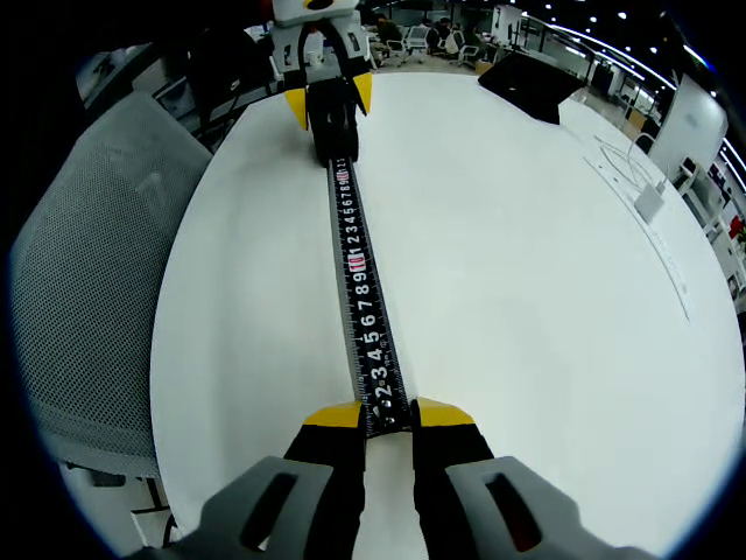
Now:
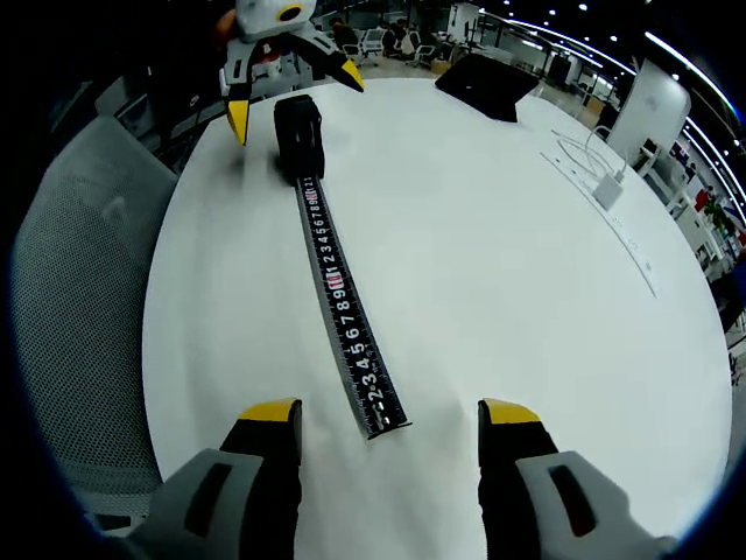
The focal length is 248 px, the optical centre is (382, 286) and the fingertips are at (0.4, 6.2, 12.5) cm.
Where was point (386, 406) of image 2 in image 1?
[394, 405]
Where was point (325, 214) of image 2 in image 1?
[355, 195]
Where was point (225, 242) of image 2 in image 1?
[252, 218]
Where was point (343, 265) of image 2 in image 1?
[367, 246]
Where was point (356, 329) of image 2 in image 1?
[372, 316]
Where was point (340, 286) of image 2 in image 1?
[362, 268]
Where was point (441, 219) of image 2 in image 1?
[476, 214]
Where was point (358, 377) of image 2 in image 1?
[367, 369]
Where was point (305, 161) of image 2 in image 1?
[338, 143]
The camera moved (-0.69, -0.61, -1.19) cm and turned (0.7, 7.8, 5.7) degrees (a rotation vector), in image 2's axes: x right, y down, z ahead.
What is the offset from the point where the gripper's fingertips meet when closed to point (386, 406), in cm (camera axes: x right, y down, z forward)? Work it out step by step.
Same point in image 1: (394, 405)
Lens distortion: small
Without the rotation = (394, 405) rotated by (-0.7, -7.8, -5.7) degrees = (372, 409)
Shift in x = 372 - 386 = -14 px
Pixels from centre = 372 - 382 = -10 px
Depth = (focal length * move right - pixels from centre * move ahead) / shift = (248 * (-0.69) - (-10) * (-1.19)) / (-14) = (-171.12 - 11.9) / (-14) = -183.02 / (-14) = 13.1 cm
Right of the camera ~ 0.3 cm
Down from the camera ~ 6.9 cm
Offset = (right, down, depth) - fingertips = (0.3, 6.9, 13.1) - (0.4, 6.2, 12.5) = (-0.1, 0.7, 0.6) cm
Between the fingers? maybe
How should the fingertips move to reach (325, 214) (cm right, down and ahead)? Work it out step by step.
Same point in image 1: (355, 195)
Lens distortion: too large to triangulate
Depth ~ 20.0 cm
Right of the camera ~ -4.8 cm
Down from the camera ~ -6.1 cm
Offset = (right, down, depth) - fingertips = (-4.8, -6.1, 20.0) - (0.4, 6.2, 12.5) = (-5.2, -12.3, 7.5) cm
Between the fingers? no
